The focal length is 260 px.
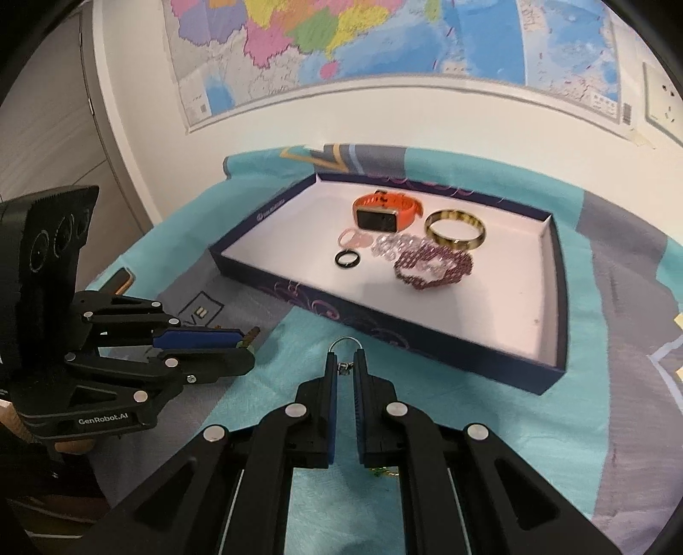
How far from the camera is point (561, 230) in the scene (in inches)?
8.56

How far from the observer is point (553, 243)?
0.578 ft

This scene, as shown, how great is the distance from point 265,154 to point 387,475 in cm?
53.2

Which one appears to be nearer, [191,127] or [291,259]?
[291,259]

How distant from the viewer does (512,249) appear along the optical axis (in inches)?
8.15

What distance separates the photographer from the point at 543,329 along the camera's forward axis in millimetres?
146

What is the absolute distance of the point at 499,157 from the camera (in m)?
0.260

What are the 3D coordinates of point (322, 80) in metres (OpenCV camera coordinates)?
(-0.031, -0.335, 0.305)

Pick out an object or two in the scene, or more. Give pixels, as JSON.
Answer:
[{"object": "silver ring", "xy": [345, 345]}]

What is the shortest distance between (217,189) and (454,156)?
0.444m

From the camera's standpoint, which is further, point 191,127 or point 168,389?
point 191,127

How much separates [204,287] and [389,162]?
0.962 ft

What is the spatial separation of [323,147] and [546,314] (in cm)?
39.2

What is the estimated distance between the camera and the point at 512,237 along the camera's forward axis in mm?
218

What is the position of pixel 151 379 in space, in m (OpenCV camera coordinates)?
(-0.089, 0.039, 0.093)

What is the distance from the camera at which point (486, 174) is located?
271 millimetres

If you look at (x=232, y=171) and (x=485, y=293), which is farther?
(x=232, y=171)

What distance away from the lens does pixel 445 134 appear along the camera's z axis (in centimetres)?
28.2
